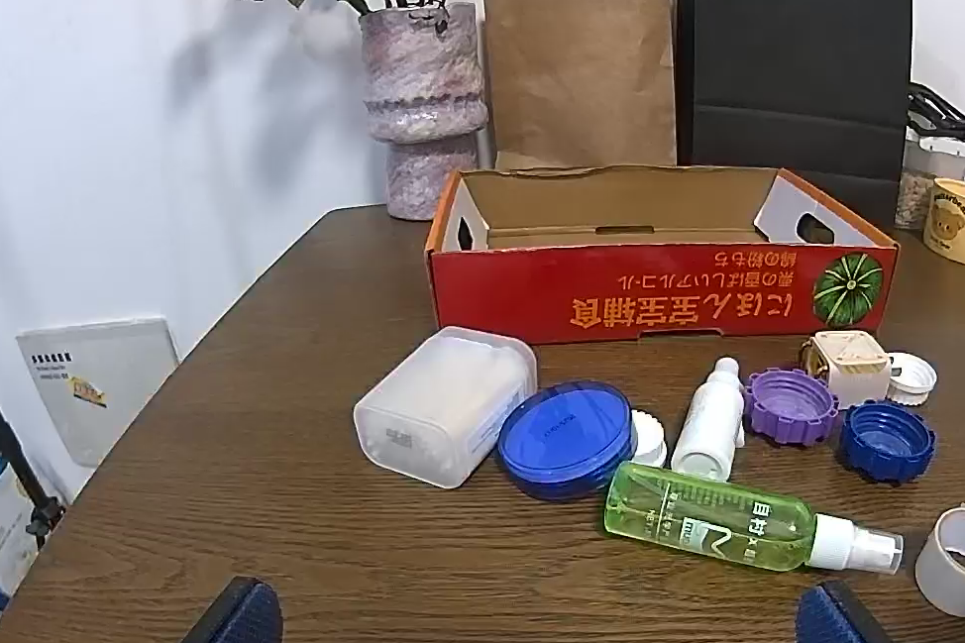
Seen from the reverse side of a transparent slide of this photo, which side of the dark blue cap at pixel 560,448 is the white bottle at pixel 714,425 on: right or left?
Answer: left
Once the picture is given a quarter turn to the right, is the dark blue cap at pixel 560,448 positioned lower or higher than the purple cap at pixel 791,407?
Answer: higher
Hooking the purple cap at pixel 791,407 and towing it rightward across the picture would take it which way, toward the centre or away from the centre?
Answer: away from the centre
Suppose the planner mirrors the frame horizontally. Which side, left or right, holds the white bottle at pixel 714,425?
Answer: left
